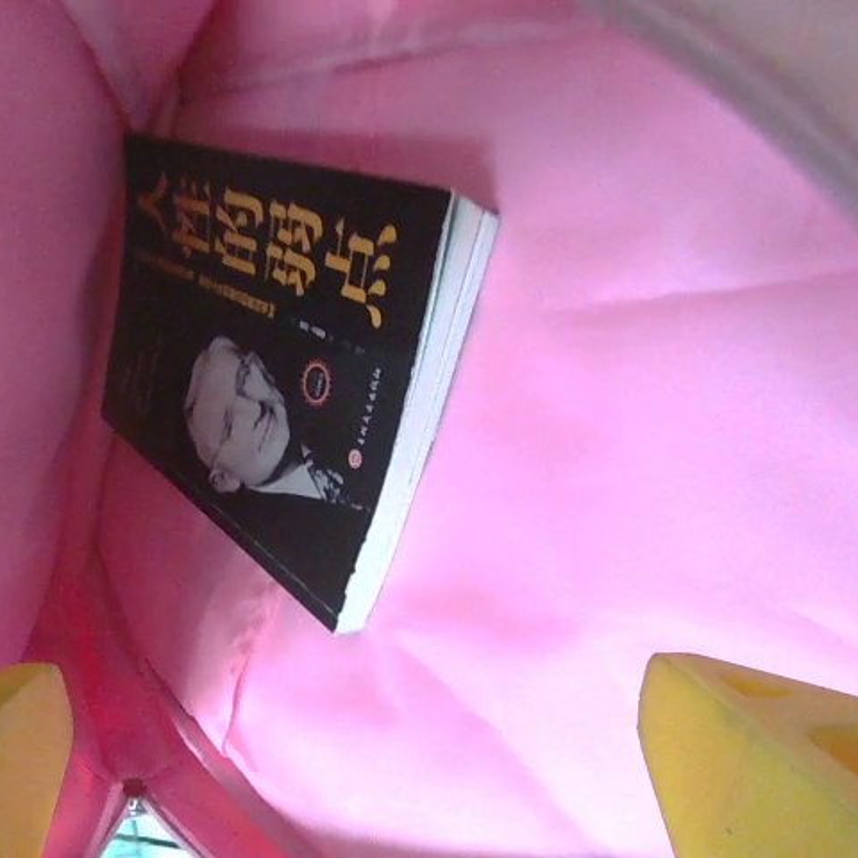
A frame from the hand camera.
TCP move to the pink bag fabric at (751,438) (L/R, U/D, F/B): Right by 0.09m, up by 0.00m, forward by 0.07m
